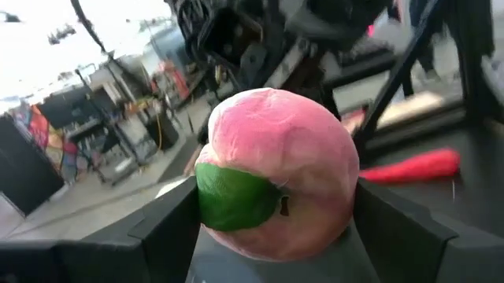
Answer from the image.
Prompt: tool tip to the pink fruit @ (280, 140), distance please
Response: 1.2 inches

